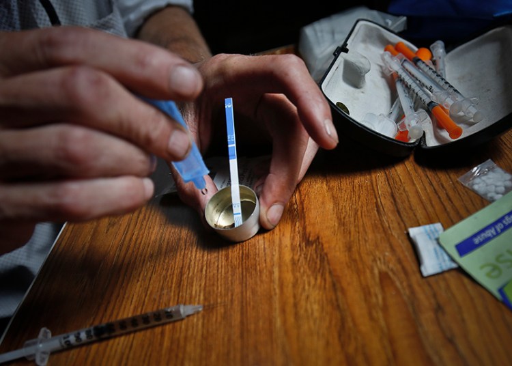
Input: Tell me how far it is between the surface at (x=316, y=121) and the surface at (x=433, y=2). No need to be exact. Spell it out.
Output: twenty-three centimetres
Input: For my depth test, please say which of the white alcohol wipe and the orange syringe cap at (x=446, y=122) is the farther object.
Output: the orange syringe cap
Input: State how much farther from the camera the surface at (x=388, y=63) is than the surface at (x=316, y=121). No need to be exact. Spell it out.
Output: twelve centimetres
